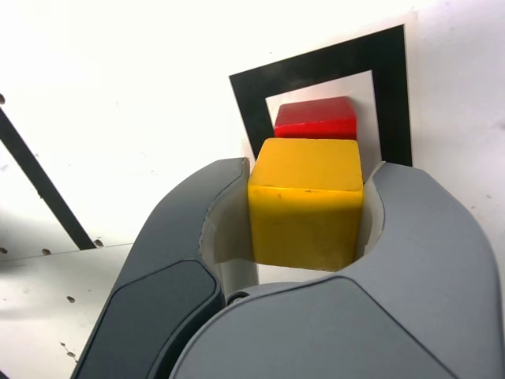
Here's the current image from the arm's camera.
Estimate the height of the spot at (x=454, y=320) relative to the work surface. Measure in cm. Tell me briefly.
Its height is 14.9 centimetres.
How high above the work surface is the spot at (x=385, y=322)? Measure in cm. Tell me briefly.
Its height is 15.1 centimetres.
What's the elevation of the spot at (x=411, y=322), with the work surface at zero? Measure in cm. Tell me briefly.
Its height is 15.1 centimetres.
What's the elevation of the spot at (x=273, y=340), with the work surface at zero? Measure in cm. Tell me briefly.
Its height is 15.6 centimetres.
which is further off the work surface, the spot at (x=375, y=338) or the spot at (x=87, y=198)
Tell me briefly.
It's the spot at (x=375, y=338).
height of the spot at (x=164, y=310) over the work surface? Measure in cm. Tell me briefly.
It's 15.0 centimetres up.
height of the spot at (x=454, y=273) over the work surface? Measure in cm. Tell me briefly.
It's 13.8 centimetres up.
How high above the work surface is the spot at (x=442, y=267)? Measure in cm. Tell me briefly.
It's 13.7 centimetres up.
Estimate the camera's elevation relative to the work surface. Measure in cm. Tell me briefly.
It's 18.9 centimetres up.
